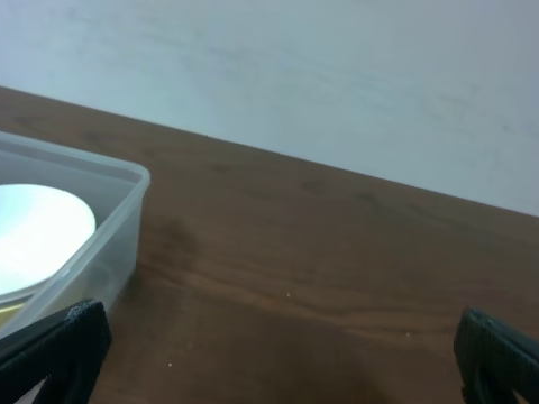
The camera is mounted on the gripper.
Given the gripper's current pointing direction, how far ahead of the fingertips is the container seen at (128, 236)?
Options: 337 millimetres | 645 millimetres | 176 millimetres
176 millimetres
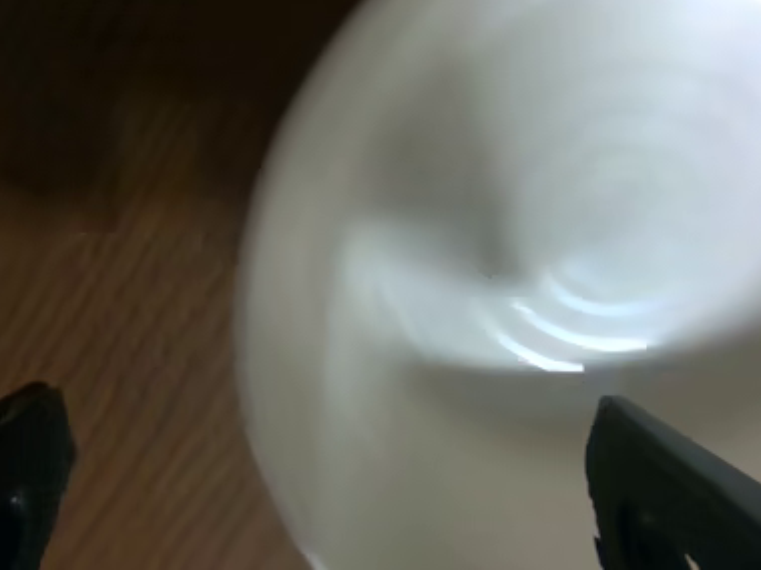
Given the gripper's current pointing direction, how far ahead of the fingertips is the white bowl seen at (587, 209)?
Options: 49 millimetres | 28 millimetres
28 millimetres
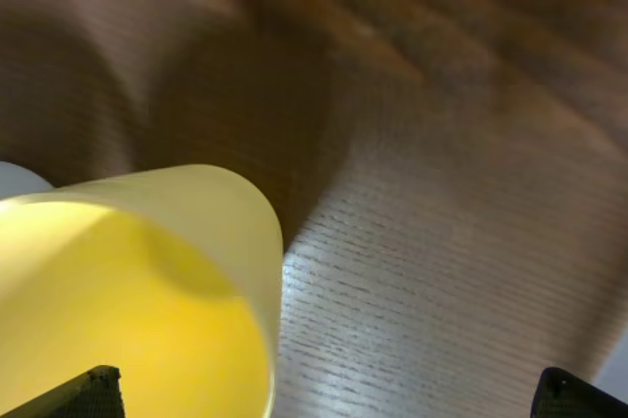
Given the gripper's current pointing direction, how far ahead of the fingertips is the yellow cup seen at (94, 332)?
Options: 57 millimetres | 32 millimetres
32 millimetres
